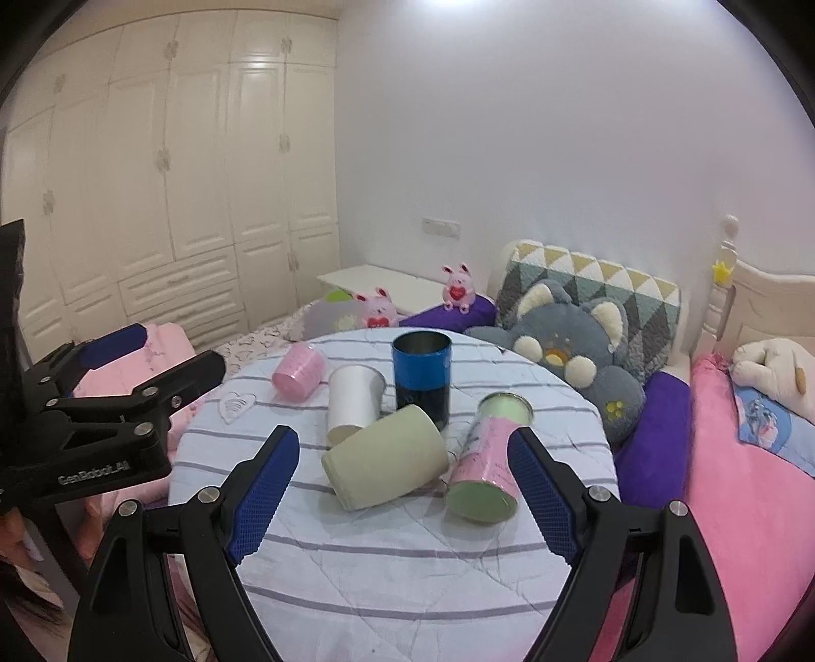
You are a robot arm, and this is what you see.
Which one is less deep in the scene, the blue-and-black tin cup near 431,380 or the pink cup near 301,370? The blue-and-black tin cup.
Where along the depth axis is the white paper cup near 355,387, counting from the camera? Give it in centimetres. 34.6 centimetres.
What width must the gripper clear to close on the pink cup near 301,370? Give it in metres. 0.059 metres.
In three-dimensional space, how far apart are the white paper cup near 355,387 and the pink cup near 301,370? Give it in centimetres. 9.8 centimetres.
